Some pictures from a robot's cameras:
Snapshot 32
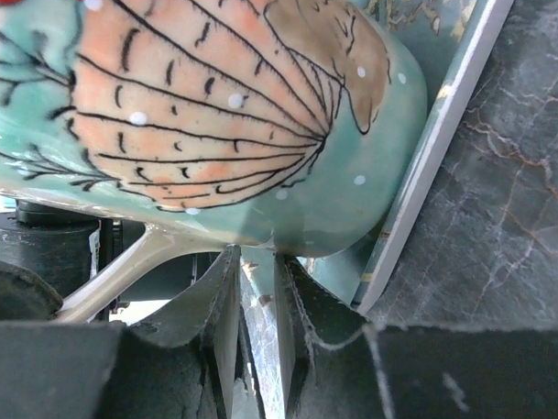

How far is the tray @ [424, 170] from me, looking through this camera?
10.0 cm

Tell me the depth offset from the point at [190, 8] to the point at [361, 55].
2.3 cm

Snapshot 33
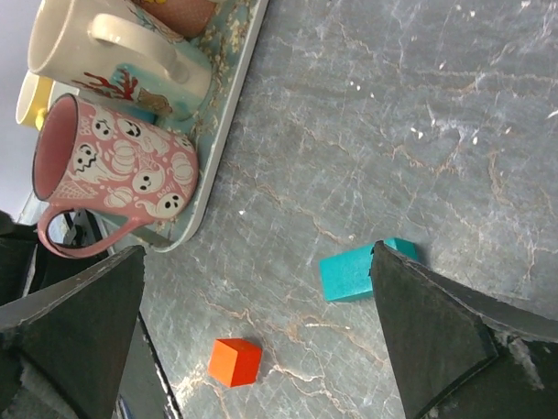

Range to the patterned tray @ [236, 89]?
35.0 cm

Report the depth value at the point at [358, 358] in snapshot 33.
23.8 cm

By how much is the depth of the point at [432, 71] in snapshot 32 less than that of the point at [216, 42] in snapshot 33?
27.8 cm

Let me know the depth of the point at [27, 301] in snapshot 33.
8.9 cm

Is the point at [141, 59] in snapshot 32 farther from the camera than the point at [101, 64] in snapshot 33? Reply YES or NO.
NO

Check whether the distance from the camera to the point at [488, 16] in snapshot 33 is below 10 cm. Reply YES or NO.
NO

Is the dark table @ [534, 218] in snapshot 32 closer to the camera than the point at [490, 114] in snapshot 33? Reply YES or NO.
YES

